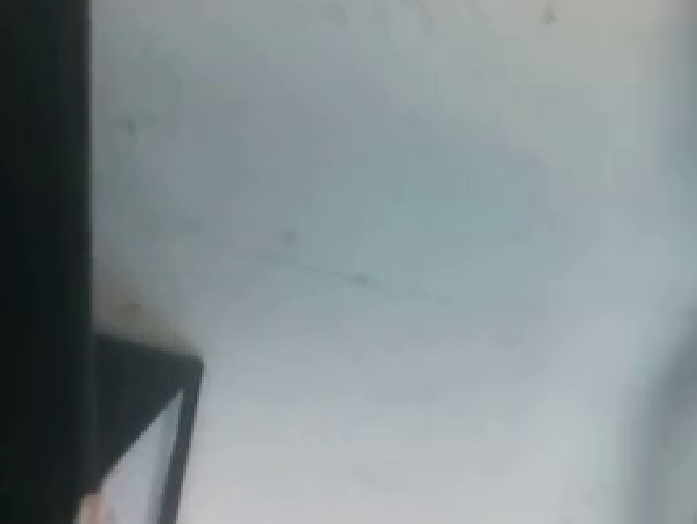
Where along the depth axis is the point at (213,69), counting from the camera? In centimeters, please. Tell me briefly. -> Along the camera's viewing axis, the point at (213,69) is 18.2 centimeters out.
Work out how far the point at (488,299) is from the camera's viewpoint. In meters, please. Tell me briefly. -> The distance from the camera to the point at (488,299) is 0.183 meters.
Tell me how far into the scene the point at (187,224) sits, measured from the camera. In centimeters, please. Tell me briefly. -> From the viewpoint of this photo, the point at (187,224) is 18.9 centimeters away.
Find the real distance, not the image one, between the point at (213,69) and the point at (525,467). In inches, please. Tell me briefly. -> Taking depth into account, the point at (213,69) and the point at (525,467) are 2.4 inches apart.
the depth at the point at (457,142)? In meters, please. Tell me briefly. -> The z-distance from the camera to the point at (457,142) is 0.178 meters.
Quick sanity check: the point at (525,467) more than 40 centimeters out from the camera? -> no
